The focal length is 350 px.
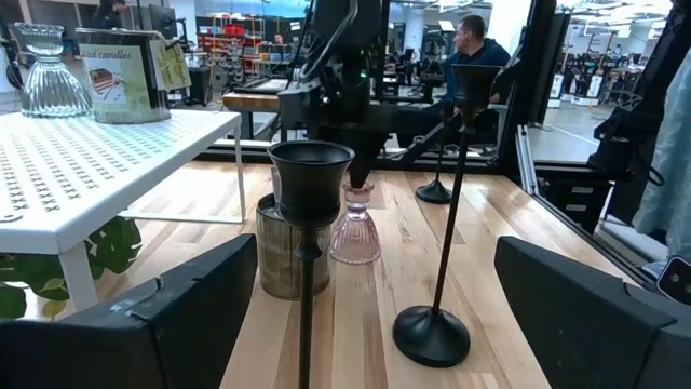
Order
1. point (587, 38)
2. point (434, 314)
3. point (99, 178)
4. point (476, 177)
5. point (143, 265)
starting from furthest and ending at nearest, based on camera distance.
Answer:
point (587, 38) → point (476, 177) → point (143, 265) → point (434, 314) → point (99, 178)

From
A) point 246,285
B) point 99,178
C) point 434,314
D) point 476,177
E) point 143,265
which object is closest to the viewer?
point 246,285

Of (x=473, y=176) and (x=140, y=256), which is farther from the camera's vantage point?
(x=473, y=176)

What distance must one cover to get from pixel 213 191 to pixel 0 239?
0.450 metres

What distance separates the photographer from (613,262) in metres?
0.448

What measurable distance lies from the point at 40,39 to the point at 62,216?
0.321 m

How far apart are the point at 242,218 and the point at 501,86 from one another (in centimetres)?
56.5

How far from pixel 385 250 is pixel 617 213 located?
0.597 meters

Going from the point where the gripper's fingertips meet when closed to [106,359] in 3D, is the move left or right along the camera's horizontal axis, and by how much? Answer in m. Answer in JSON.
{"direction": "left", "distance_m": 0.044}

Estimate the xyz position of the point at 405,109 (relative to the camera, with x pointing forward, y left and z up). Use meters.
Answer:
(0.350, -0.057, 0.088)

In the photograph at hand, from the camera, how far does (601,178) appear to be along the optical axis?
2.329ft

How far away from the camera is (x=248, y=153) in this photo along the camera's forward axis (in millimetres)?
762

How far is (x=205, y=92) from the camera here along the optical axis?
3.373 metres

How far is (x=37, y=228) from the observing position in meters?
0.161

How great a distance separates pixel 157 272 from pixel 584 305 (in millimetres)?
414

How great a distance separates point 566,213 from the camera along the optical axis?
0.735 meters

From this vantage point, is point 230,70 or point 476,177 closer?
point 476,177

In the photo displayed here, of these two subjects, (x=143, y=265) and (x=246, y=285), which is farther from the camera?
(x=143, y=265)

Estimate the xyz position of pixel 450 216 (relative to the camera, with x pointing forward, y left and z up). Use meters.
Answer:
(0.268, -0.078, -0.015)

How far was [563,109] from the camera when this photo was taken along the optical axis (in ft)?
10.199

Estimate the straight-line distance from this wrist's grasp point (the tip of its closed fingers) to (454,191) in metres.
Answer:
0.168

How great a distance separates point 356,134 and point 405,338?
206 mm

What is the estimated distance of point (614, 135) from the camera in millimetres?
678

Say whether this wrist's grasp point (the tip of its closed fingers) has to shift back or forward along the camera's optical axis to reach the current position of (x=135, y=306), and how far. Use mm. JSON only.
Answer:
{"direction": "back", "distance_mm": 48}

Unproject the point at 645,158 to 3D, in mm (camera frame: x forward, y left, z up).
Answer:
(689, -592, 78)

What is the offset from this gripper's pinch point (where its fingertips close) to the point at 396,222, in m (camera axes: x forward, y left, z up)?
(0.418, -0.063, -0.018)

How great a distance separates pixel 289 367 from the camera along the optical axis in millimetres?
281
